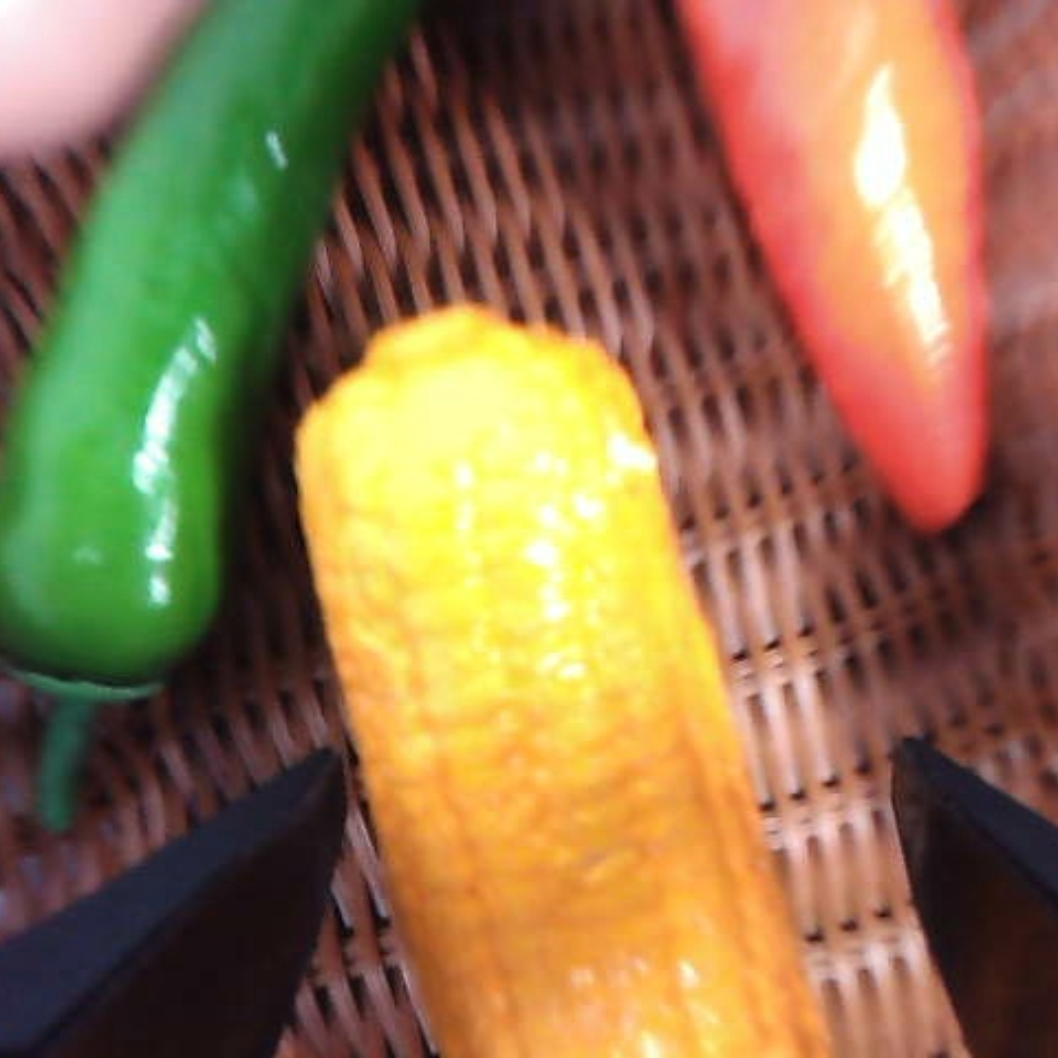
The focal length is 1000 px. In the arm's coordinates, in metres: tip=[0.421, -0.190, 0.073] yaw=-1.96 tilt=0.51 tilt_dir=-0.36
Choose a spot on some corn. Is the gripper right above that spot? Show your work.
Corn: at (552, 728)
Spot straight below the gripper: (630, 770)
Error right in the image ≈ -0.009 m
Error up in the image ≈ 0.006 m
Image right, in the arm's axes = (cos(yaw), sin(yaw)) = (cos(-1.96), sin(-1.96)) = (-0.379, -0.925)
Image up, in the arm's axes = (-sin(yaw), cos(yaw)) = (0.925, -0.379)
Move = error right * image right + error up * image up = -0.009 * (-0.379, -0.925) + 0.006 * (0.925, -0.379) = (0.009, 0.006) m
Goal = tip + move = (0.421, -0.190) + (0.009, 0.006) = (0.430, -0.184) m
Distance to move = sqrt(0.009^2 + 0.006^2) = 0.011 m
Lined up (within 0.02 m)? 0.011 < 0.02, so yes
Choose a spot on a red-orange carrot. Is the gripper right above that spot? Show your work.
Red-orange carrot: at (860, 221)
Spot straight below the gripper: (630, 770)
Error right in the image ≈ 0.031 m
Error up in the image ≈ 0.072 m
Image right, in the arm's axes = (cos(yaw), sin(yaw)) = (cos(-1.96), sin(-1.96)) = (-0.379, -0.925)
Image up, in the arm's axes = (-sin(yaw), cos(yaw)) = (0.925, -0.379)
Move = error right * image right + error up * image up = 0.031 * (-0.379, -0.925) + 0.072 * (0.925, -0.379) = (0.055, -0.056) m
Goal = tip + move = (0.421, -0.190) + (0.055, -0.056) = (0.476, -0.246) m
Distance to move = sqrt(0.055^2 + (-0.056)^2) = 0.078 m
Lined up (within 0.02 m)? 0.078 >= 0.02, so no
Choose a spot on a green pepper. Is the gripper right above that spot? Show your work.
Green pepper: at (166, 397)
Spot straight below the gripper: (630, 770)
Error right in the image ≈ -0.060 m
Error up in the image ≈ 0.048 m
Image right, in the arm's axes = (cos(yaw), sin(yaw)) = (cos(-1.96), sin(-1.96)) = (-0.379, -0.925)
Image up, in the arm's axes = (-sin(yaw), cos(yaw)) = (0.925, -0.379)
Move = error right * image right + error up * image up = -0.060 * (-0.379, -0.925) + 0.048 * (0.925, -0.379) = (0.067, 0.037) m
Goal = tip + move = (0.421, -0.190) + (0.067, 0.037) = (0.488, -0.153) m
Distance to move = sqrt(0.067^2 + 0.037^2) = 0.077 m
Lined up (within 0.02 m)? 0.077 >= 0.02, so no
